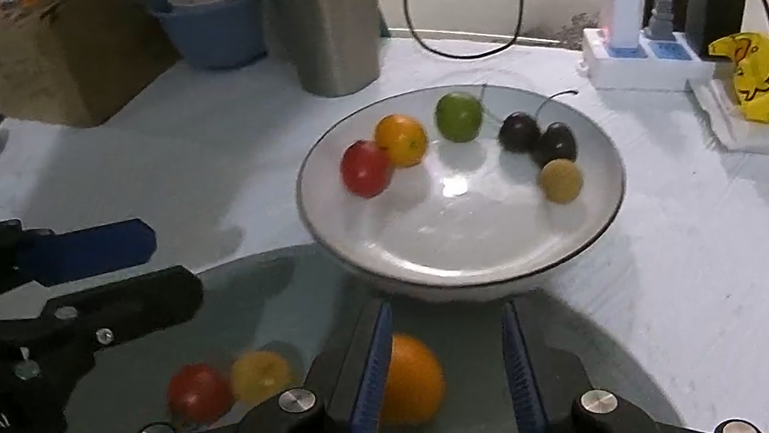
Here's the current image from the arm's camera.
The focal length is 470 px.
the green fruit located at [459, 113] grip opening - 3.0 cm
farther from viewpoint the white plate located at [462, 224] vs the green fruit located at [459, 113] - the green fruit
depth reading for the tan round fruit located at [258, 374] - 17.0 cm
